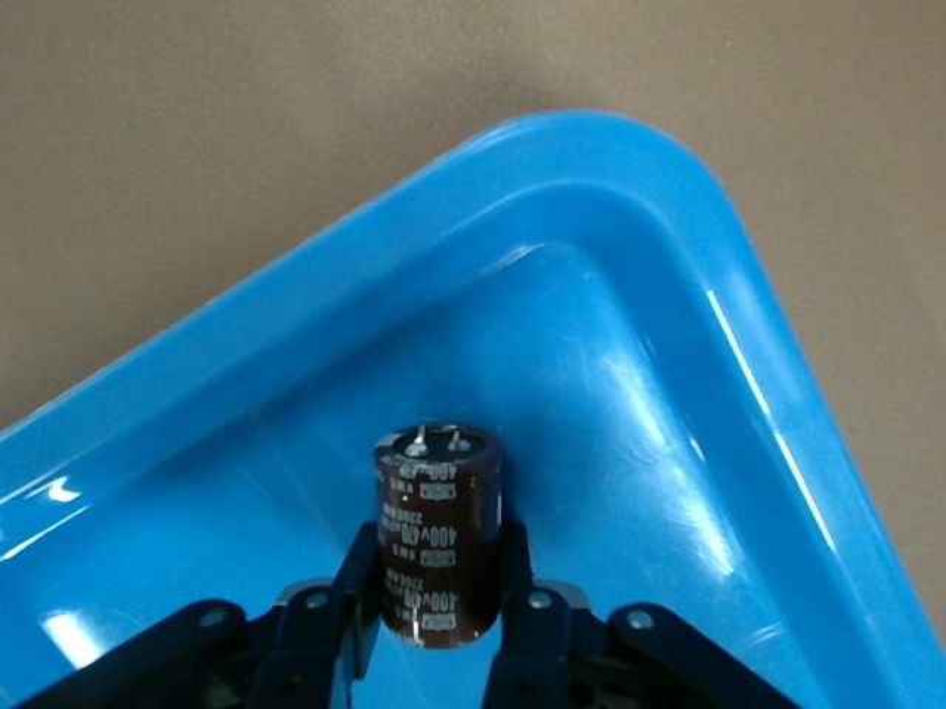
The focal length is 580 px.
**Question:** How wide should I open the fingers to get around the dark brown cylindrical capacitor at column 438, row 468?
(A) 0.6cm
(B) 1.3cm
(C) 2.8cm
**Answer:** C

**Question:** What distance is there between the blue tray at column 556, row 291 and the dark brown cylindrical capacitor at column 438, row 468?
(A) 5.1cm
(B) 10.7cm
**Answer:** A

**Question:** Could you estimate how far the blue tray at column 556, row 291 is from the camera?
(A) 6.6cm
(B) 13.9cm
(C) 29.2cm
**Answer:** B

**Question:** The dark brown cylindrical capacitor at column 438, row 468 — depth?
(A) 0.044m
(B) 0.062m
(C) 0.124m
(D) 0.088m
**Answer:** C

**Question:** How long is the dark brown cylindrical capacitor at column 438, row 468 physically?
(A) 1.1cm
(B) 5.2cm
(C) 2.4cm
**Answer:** B

